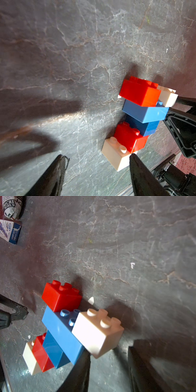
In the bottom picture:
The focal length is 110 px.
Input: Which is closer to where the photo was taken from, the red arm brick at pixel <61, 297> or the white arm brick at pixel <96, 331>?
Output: That would be the white arm brick.
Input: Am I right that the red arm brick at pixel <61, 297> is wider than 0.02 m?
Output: yes
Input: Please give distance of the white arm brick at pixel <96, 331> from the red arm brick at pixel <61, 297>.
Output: approx 5.5 cm
